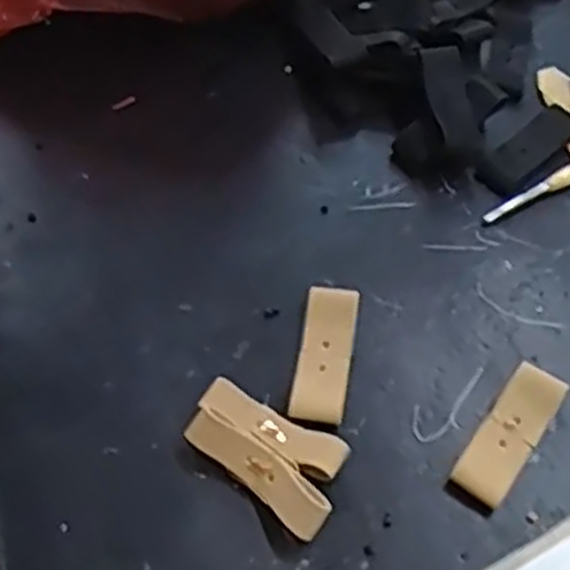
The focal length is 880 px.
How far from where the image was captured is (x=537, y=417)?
35.6 centimetres

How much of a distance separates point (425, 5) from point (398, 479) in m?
0.256

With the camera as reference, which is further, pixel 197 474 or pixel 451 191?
pixel 451 191

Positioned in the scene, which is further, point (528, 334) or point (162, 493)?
point (528, 334)

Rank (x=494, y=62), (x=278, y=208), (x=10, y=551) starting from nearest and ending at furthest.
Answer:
1. (x=10, y=551)
2. (x=278, y=208)
3. (x=494, y=62)

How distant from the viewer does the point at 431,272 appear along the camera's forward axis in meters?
0.399

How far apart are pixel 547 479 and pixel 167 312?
16.9 centimetres

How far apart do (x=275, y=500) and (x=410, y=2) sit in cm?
27.7

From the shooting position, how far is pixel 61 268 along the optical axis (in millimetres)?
397

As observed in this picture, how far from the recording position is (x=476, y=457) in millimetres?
345

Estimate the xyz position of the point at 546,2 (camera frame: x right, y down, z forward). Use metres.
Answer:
(0.150, -0.162, 0.498)

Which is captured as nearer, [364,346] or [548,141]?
[364,346]

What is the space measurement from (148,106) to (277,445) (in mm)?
202

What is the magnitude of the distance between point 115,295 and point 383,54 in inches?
7.10

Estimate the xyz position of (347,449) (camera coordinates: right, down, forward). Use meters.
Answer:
(0.024, 0.063, 0.342)

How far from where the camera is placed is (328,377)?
366mm

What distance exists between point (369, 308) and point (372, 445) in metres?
0.062

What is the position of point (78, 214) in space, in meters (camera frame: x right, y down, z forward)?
(-0.097, -0.033, 0.415)

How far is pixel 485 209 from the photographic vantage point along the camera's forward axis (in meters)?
0.416

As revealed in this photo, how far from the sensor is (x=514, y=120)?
435 mm

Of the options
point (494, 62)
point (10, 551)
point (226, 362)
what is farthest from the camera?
point (494, 62)

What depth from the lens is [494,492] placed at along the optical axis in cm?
34.0

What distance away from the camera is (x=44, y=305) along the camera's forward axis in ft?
1.260
